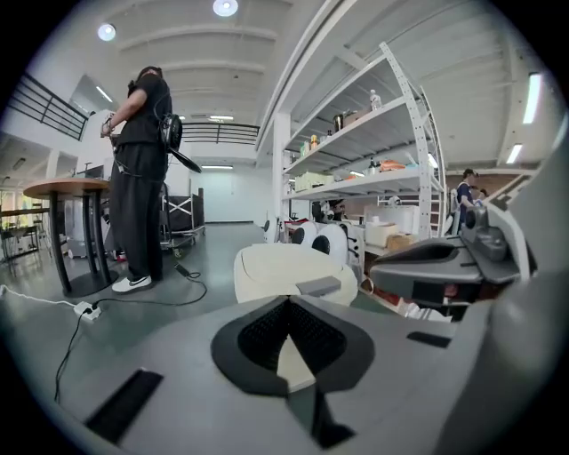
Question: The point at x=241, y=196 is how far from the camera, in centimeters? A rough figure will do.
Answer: Roughly 480 cm.

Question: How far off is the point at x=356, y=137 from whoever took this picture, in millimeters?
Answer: Roughly 902 mm.

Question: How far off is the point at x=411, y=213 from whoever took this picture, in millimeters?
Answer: Roughly 730 mm.

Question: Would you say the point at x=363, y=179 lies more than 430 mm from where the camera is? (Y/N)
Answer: Y.

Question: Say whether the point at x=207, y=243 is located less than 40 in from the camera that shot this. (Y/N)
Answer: N.

